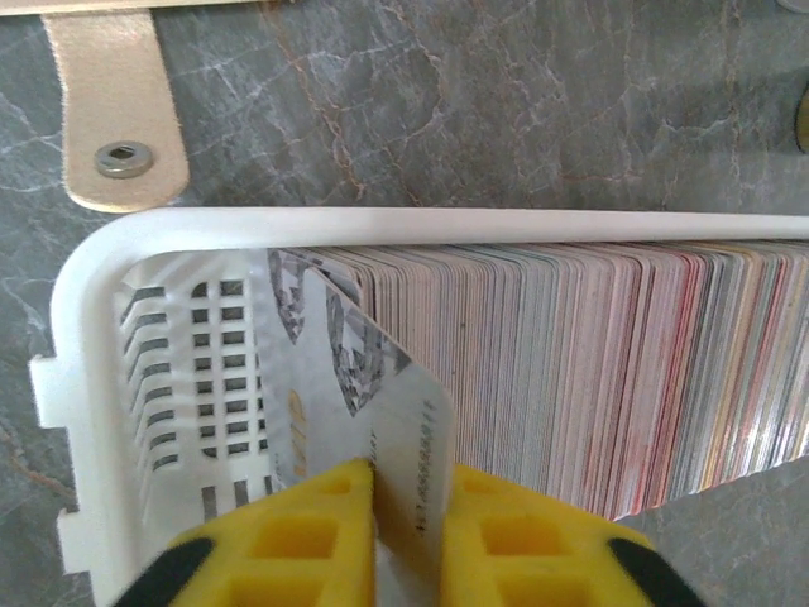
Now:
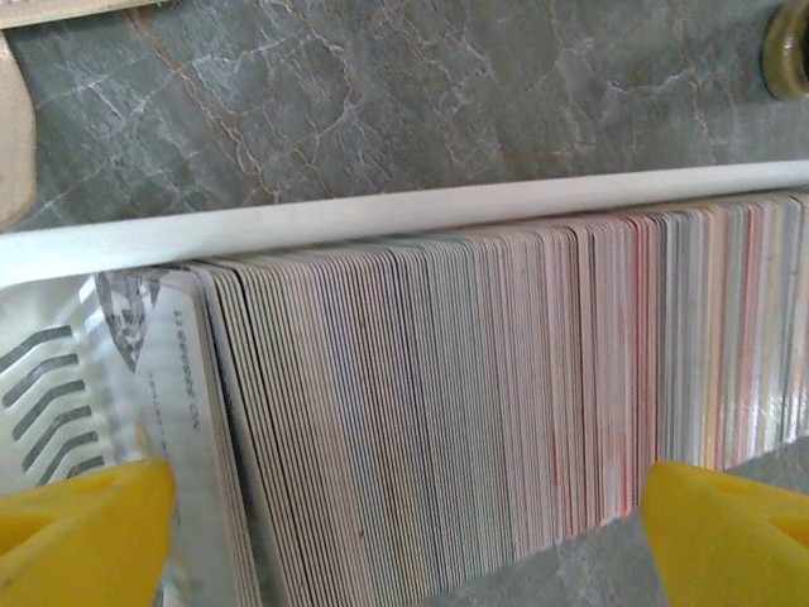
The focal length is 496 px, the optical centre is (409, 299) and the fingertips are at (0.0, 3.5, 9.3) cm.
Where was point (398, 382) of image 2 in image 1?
[481, 377]
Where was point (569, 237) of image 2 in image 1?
[635, 267]
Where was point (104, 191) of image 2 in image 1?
[211, 166]
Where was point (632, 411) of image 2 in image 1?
[657, 425]
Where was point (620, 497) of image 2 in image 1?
[633, 500]
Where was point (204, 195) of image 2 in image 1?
[298, 180]
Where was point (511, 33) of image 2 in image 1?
[587, 64]
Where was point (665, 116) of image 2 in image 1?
[706, 157]
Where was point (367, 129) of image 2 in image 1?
[449, 137]
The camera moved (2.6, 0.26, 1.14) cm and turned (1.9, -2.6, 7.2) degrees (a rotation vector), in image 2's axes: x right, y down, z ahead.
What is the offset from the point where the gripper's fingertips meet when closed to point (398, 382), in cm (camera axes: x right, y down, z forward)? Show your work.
In image 1: (481, 377)
Lens distortion: small
With the camera's turn undone = (481, 377) rotated by (-1.9, 2.6, -7.2) degrees = (515, 383)
Disparity in x = 515 - 398 = 117 px
Pixels from centre = 515 - 409 = 106 px
Depth = (focal length * move right - pixels from centre * move ahead) / disparity = (496 * 2.6 - 106 * 1.14) / 117 = (1289.6 - 120.84) / 117 = 1168.76 / 117 = 10.0 cm
Right of the camera = (x - centre x) * depth / focal length = (398 - 409) * 10.0 / 496 = -0.2 cm
Down from the camera = (y - centre y) * depth / focal length = (382 - 299) * 10.0 / 496 = 1.7 cm
From the fingertips = (right, down, depth) - fingertips = (-0.2, 1.7, 10.0) - (0.0, 3.5, 9.3) = (-0.2, -1.8, 0.7) cm
If I closed now, would that point be between the fingertips? maybe
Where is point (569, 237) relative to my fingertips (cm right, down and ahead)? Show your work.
In image 1: (635, 267)
Lens distortion: small
With the camera's turn undone = (635, 267) rotated by (-1.9, 2.6, -7.2) degrees = (657, 253)
Disparity in x = 657 - 569 = 88 px
Pixels from centre = 657 - 409 = 248 px
Depth = (focal length * move right - pixels from centre * move ahead) / disparity = (496 * 2.6 - 248 * 1.14) / 88 = (1289.6 - 282.72) / 88 = 1006.88 / 88 = 11.4 cm
Right of the camera = (x - centre x) * depth / focal length = (569 - 409) * 11.4 / 496 = 3.7 cm
Down from the camera = (y - centre y) * depth / focal length = (237 - 299) * 11.4 / 496 = -1.4 cm
From the fingertips = (right, down, depth) - fingertips = (3.7, -1.4, 11.4) - (0.0, 3.5, 9.3) = (3.7, -4.9, 2.1) cm
If I closed now, would that point be between the fingertips? no
